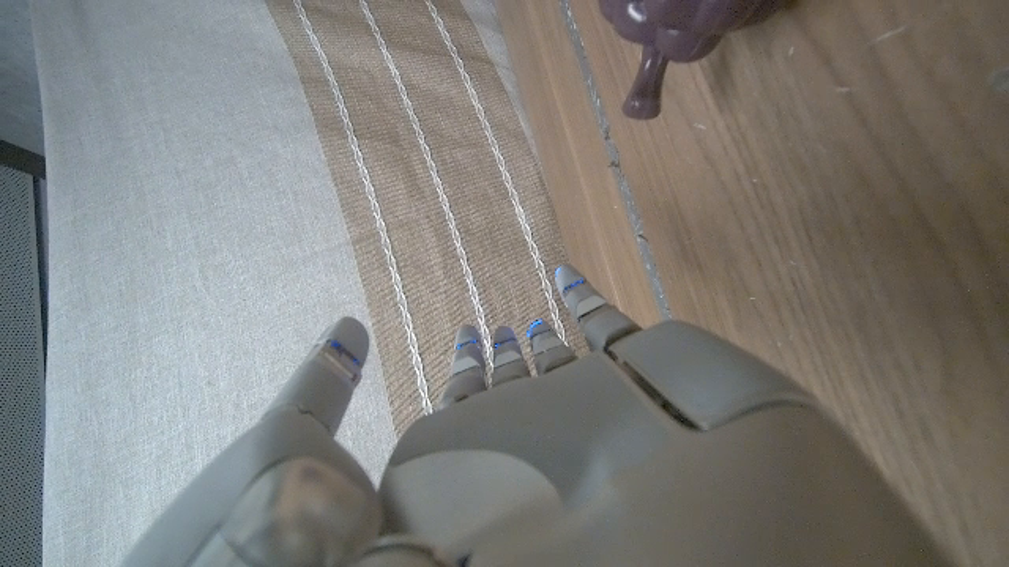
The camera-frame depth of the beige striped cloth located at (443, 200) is 0.55 m.
